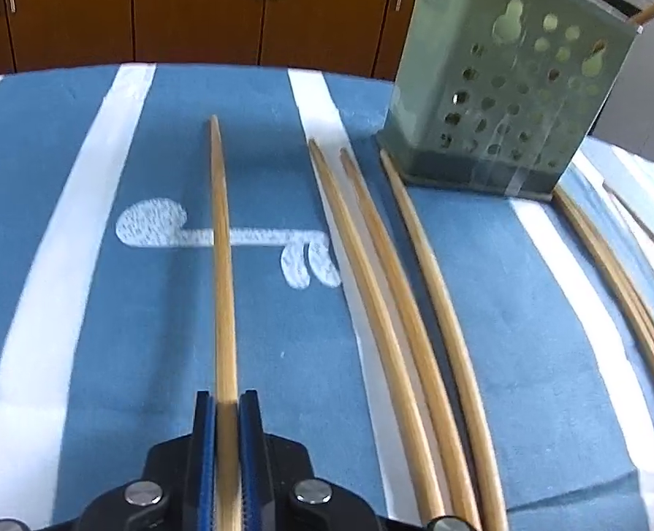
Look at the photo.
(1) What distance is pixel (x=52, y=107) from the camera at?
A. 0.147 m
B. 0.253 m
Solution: B
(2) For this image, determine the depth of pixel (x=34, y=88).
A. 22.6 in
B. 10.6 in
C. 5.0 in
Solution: B
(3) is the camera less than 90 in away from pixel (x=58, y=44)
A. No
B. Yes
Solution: B
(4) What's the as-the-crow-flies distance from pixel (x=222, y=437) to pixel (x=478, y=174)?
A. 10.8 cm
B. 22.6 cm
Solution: B
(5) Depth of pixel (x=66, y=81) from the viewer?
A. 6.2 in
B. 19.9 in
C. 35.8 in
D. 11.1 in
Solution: D
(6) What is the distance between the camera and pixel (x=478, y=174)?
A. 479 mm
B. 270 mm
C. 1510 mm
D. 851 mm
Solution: B
